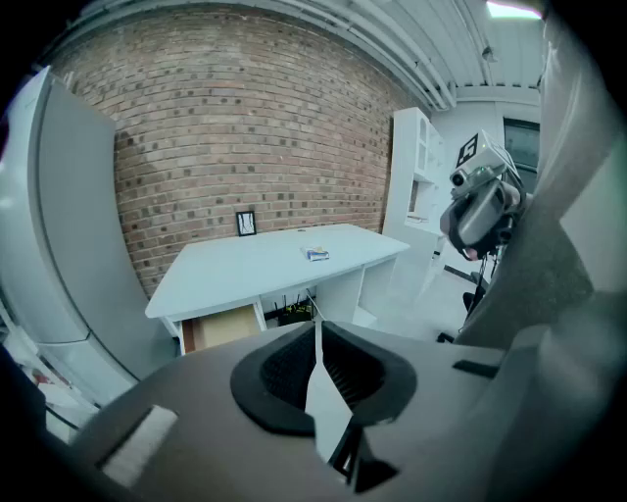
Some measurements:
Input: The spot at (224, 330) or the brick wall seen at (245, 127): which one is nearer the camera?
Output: The spot at (224, 330)
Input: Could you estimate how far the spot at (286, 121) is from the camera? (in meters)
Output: 0.772 m
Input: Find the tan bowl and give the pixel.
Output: I don't see any tan bowl in this image.
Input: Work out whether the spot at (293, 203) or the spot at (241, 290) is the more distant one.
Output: The spot at (293, 203)
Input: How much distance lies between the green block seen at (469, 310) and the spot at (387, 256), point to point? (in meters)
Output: I can't see the green block here.
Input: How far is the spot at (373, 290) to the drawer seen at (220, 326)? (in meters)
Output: 1.024 m
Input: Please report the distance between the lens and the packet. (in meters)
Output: 0.621 m
